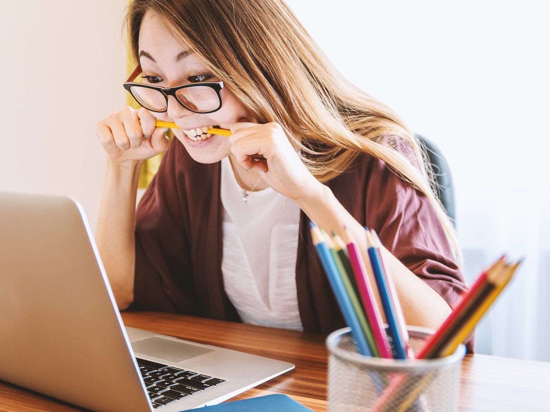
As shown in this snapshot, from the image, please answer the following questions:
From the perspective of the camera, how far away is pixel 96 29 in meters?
2.51

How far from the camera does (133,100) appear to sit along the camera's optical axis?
223 cm

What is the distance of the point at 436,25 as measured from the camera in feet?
5.77

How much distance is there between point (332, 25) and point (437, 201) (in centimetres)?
112

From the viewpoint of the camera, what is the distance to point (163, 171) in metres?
1.33

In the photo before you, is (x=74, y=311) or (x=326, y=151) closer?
(x=74, y=311)

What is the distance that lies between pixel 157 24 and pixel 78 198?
6.12 ft

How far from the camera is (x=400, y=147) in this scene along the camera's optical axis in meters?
1.07

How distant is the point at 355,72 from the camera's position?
1.91 meters

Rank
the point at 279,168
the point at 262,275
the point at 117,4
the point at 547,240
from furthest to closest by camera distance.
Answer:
1. the point at 117,4
2. the point at 547,240
3. the point at 262,275
4. the point at 279,168

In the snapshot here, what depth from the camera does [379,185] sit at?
101cm

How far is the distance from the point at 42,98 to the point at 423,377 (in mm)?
2762

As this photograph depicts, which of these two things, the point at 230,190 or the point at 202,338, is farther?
the point at 230,190

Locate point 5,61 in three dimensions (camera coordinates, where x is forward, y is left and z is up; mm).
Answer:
(2768, 1403, 752)

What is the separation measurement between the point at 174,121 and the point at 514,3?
47.7 inches

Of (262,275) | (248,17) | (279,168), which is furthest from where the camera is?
(262,275)

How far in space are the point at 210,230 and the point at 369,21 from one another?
1.09 metres

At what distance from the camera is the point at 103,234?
1181 mm

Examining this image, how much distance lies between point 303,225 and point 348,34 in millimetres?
1089

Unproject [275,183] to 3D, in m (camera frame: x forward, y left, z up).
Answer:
(0.84, 0.00, 0.04)

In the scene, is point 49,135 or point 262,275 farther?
point 49,135

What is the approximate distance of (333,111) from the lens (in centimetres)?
106

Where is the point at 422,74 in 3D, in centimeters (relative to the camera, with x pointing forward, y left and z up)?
(180, -50, 45)
